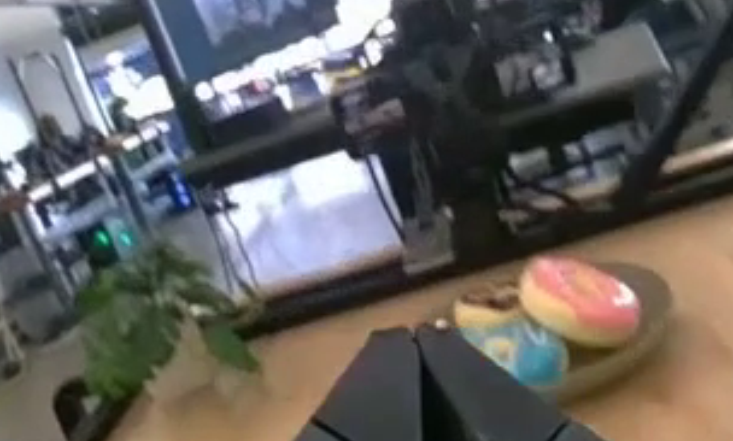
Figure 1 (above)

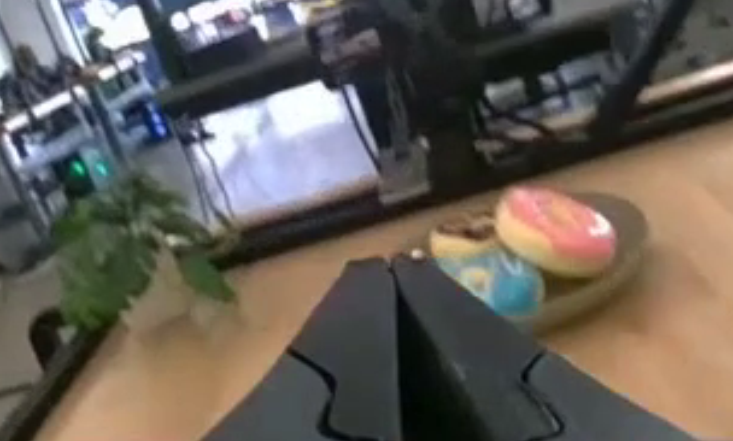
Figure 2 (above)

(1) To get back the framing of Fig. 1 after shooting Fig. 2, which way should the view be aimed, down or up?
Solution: up
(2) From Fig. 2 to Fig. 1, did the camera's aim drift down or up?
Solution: up
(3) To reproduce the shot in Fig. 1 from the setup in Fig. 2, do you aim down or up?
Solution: up
